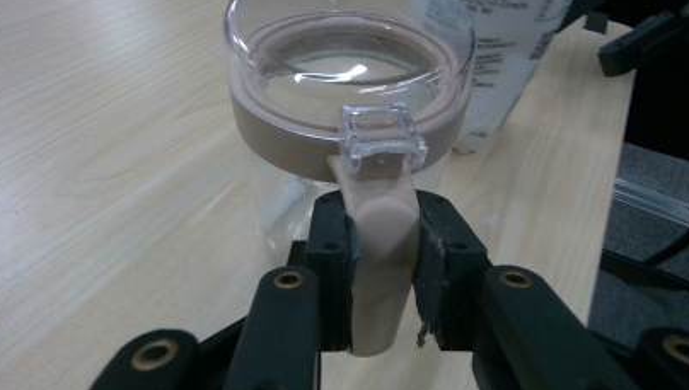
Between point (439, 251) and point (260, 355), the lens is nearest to point (260, 355).
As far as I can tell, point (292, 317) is 2.4 in from the camera.
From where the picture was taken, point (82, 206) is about 7.7 in away.
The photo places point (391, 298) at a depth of 3.7 in.
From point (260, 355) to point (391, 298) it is 1.9 in.
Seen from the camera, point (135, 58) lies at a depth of 11.6 in.
